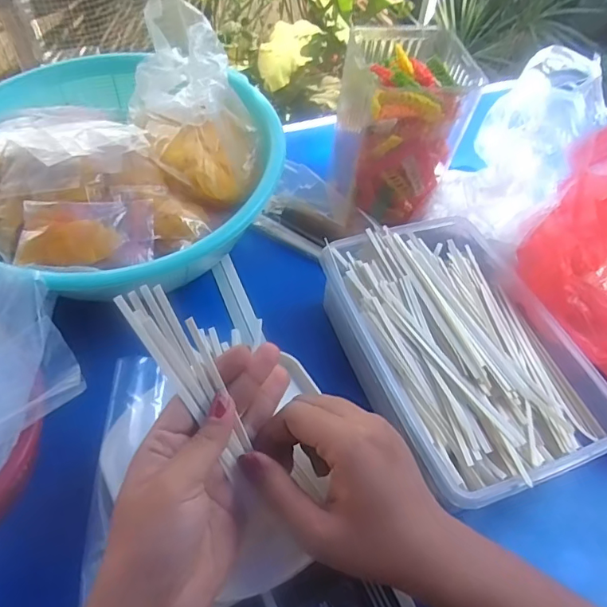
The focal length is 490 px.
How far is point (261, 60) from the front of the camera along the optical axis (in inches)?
46.08

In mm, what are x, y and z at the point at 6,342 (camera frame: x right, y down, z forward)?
(-198, 26, 330)

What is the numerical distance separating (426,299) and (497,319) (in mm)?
65

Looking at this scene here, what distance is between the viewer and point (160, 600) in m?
0.23

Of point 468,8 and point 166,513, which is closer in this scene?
point 166,513

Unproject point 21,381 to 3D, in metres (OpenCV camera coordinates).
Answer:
(-0.186, 0.051, 0.325)

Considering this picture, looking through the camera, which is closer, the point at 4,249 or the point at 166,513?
the point at 166,513

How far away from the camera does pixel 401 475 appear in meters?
0.27

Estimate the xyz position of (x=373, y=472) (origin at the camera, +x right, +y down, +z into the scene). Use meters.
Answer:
(0.036, 0.087, 0.255)

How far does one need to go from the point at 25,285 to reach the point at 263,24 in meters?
1.37

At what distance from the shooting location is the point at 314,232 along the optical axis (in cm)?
50.8

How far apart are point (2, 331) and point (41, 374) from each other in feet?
0.13

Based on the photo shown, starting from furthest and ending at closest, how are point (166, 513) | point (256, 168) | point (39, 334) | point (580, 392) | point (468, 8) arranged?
point (468, 8) → point (256, 168) → point (580, 392) → point (39, 334) → point (166, 513)

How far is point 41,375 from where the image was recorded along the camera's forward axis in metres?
0.33

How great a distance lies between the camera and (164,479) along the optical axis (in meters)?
0.25

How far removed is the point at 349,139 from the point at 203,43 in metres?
0.17

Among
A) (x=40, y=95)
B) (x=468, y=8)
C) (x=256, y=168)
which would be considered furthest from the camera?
(x=468, y=8)

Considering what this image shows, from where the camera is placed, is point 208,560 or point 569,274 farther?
point 569,274

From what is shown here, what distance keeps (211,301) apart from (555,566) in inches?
13.59

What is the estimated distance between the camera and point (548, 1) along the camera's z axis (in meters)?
1.39

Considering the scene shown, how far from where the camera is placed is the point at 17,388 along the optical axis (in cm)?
32.5

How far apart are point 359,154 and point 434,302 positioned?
16.1cm

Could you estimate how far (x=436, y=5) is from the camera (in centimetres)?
123.7
